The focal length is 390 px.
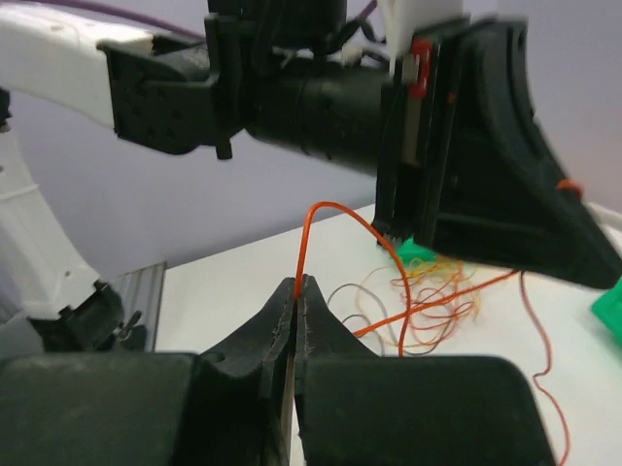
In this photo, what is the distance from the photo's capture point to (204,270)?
707 millimetres

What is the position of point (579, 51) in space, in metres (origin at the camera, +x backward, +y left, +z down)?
(-0.593, -0.417, -0.288)

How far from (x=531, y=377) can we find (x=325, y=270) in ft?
1.070

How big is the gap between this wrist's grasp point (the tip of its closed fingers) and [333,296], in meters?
0.427

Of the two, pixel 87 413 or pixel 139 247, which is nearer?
pixel 87 413

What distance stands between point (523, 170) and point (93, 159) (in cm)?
68.9

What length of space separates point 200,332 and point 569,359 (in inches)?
18.25

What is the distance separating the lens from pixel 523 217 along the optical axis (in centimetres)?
16.8

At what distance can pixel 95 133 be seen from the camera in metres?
0.637

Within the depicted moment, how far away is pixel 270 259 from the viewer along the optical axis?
2.266ft

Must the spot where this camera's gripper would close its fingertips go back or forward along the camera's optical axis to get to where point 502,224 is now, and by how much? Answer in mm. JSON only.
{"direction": "forward", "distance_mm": 24}

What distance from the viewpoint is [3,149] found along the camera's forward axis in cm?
34.3

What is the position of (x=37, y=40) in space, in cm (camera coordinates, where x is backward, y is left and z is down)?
(-23.7, 17.2, -12.2)

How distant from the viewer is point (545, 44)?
648mm

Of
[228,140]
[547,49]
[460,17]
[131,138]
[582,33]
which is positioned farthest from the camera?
[547,49]

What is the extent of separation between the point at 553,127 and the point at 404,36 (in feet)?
2.243

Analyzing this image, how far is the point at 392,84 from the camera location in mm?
152

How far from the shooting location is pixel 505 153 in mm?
153

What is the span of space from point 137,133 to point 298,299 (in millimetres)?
185

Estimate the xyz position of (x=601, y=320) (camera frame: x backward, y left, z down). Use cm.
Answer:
(-40.5, -30.8, 9.1)

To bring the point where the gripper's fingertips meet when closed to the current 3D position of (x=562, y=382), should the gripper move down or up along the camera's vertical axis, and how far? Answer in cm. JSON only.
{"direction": "down", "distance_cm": 12.9}

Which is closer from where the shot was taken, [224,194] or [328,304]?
[328,304]

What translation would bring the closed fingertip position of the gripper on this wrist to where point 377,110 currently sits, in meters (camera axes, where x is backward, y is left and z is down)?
(-0.029, -0.035, -0.078)

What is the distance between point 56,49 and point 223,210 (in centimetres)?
52.2

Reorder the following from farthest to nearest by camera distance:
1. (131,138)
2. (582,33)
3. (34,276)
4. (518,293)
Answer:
(582,33) > (518,293) > (34,276) > (131,138)

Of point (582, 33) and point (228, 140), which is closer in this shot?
point (228, 140)

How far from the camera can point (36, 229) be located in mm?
376
